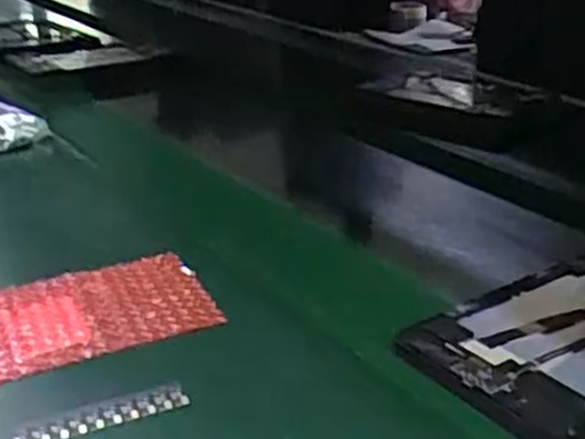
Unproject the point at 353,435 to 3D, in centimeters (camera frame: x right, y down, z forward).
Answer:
(3.6, 12.7, 47.1)

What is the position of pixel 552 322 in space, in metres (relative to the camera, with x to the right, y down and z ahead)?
(0.183, 0.073, 0.552)

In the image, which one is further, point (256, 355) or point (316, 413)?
point (256, 355)

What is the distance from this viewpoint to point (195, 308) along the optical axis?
59.9 centimetres

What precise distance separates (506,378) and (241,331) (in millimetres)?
189

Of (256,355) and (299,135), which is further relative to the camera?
(299,135)

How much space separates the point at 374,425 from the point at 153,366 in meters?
0.162

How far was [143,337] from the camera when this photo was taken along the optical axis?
582 mm

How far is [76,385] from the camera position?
0.536 meters

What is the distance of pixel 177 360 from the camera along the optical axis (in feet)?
1.814

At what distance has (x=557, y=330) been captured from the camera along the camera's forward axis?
546 millimetres

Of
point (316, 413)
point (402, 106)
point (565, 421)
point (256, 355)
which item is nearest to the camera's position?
point (565, 421)

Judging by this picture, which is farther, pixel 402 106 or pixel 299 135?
pixel 299 135

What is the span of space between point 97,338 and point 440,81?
0.768 m

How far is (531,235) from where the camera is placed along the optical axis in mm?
757

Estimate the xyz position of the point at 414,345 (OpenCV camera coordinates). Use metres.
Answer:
(0.083, 0.085, 0.541)

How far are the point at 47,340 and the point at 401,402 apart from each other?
25.0 cm

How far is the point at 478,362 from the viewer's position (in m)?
0.509

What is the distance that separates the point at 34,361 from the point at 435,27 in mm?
1316

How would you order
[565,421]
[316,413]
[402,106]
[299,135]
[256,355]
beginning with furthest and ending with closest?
[299,135] → [402,106] → [256,355] → [316,413] → [565,421]

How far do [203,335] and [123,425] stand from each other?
0.098 meters

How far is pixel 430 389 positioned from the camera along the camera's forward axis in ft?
1.647

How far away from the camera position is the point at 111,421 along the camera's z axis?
1.631 feet
